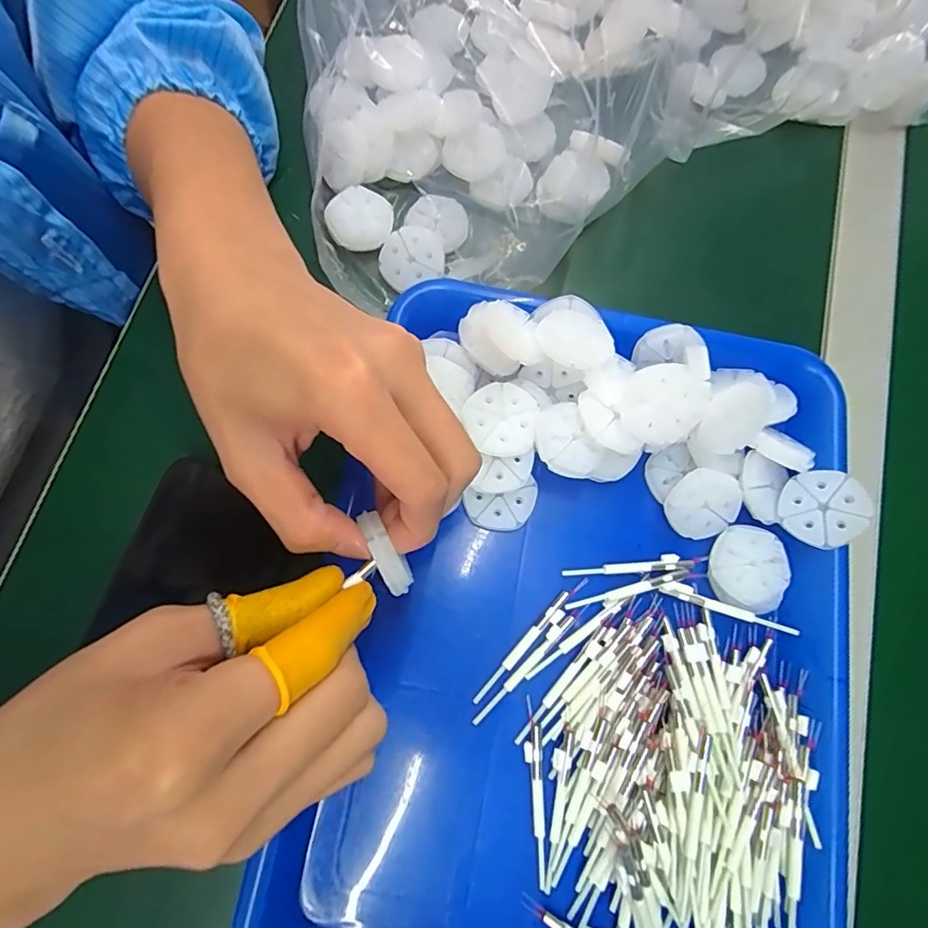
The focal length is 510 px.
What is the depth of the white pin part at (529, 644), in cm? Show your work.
Edge pixels: (583, 580), (472, 703)
Real span ≈ 8.3 cm
Span in pixels = √((583 − 472)² + (703 − 580)²) = 166 px
Distance from the camera = focal length × real span ÷ span in pixels = 510 × 8.3 ÷ 166 = 25.5 cm
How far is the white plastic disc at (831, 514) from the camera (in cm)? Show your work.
Edge pixels: (776, 510), (875, 511)
Real span ≈ 4.9 cm
Span in pixels = √((875 − 776)² + (511 − 510)²) = 99 px
Distance from the camera = focal length × real span ÷ span in pixels = 510 × 4.9 ÷ 99 = 25.2 cm
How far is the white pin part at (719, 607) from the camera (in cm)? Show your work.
Edge pixels: (661, 584), (799, 635)
Real span ≈ 7.5 cm
Span in pixels = √((799 − 661)² + (635 − 584)²) = 147 px
Distance from the camera = focal length × real span ÷ span in pixels = 510 × 7.5 ÷ 147 = 26.0 cm
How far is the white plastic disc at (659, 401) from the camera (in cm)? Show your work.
Edge pixels: (619, 406), (705, 406)
Real span ≈ 4.1 cm
Span in pixels = 705 − 619 = 86 px
Distance from the camera = focal length × real span ÷ span in pixels = 510 × 4.1 ÷ 86 = 24.3 cm
